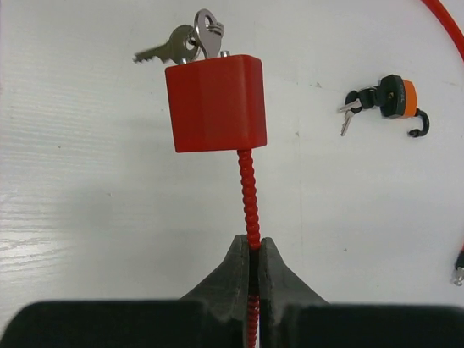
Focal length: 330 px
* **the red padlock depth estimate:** 108 mm.
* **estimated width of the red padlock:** 33 mm.
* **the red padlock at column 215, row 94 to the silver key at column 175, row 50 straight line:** 23 mm.
